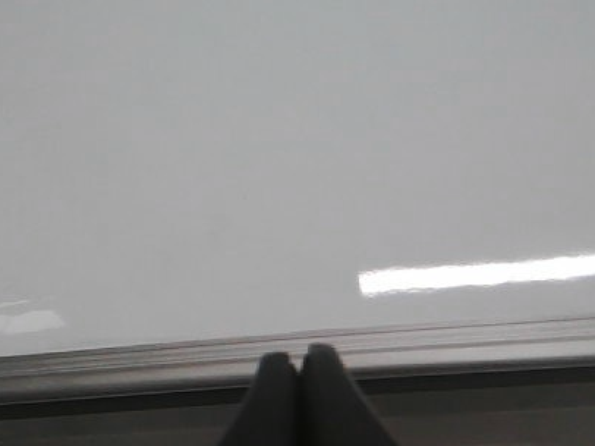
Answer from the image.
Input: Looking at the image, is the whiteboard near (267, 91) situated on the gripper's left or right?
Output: Left.
